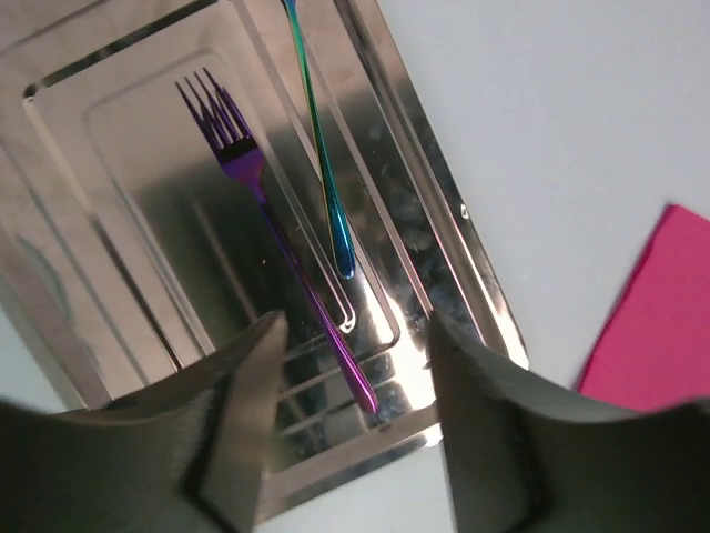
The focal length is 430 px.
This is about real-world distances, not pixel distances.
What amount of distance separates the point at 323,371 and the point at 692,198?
0.249 metres

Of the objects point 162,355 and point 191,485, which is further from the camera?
point 162,355

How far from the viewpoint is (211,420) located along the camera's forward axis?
7.9 cm

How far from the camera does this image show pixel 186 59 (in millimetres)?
234

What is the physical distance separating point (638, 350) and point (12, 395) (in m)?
0.388

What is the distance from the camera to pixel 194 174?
244 millimetres

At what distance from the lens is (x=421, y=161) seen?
24.7cm

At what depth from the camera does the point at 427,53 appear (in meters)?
0.241

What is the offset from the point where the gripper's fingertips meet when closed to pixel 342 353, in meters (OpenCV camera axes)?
(-0.008, 0.033, 0.116)

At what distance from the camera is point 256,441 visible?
11.3cm

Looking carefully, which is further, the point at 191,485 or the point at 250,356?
the point at 250,356

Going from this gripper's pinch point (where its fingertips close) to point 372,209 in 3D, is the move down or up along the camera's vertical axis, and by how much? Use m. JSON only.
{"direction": "up", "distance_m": 0.053}

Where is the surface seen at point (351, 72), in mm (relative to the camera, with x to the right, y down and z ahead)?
(-4, -109, 239)

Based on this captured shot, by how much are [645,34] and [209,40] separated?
0.245m

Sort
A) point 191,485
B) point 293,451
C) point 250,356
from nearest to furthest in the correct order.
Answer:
point 191,485 < point 250,356 < point 293,451

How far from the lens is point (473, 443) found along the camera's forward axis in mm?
94

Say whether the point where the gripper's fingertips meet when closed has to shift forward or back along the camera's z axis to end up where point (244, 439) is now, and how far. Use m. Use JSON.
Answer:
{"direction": "back", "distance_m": 0.048}

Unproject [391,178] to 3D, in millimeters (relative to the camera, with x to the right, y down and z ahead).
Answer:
(19, -53, 250)

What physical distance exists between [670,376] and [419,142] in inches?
8.70

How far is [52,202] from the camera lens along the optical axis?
243mm

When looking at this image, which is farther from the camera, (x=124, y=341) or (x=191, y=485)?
(x=124, y=341)

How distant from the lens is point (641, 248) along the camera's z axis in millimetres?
265

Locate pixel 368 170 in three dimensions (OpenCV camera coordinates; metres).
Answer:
(0.006, -0.057, 0.248)

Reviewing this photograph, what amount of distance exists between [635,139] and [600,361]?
137 mm

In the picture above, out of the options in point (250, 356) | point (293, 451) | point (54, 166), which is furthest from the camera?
point (293, 451)

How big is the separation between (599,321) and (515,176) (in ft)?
0.352

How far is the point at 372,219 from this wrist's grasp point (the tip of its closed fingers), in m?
0.114
